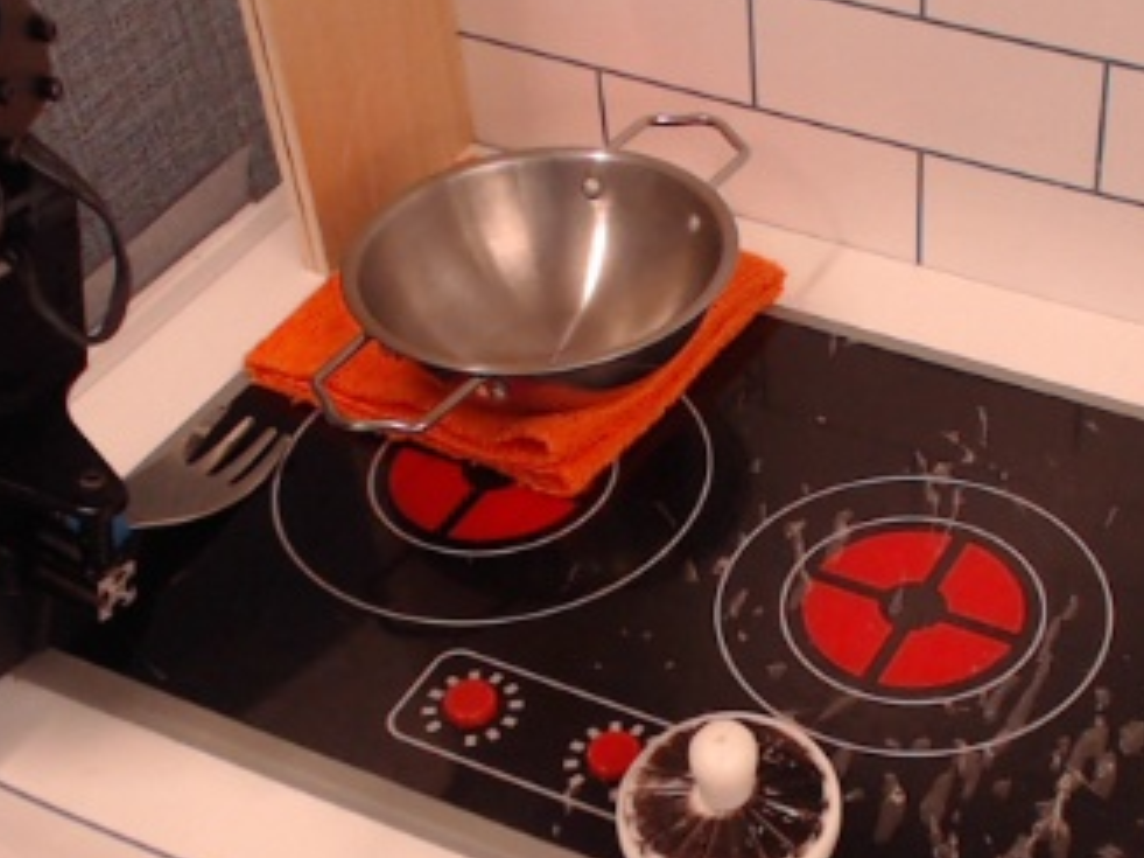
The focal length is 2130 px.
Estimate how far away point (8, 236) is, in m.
0.411
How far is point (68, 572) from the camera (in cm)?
42.4
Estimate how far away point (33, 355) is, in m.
0.432
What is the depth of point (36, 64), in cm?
40.5
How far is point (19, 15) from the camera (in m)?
0.392
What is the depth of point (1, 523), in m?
0.423
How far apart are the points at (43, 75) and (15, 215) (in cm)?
2.7
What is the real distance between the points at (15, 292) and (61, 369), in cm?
2.5
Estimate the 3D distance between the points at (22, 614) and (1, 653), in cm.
0.9
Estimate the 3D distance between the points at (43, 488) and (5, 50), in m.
0.082
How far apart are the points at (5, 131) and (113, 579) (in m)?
0.089
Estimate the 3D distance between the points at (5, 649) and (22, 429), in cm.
5.6
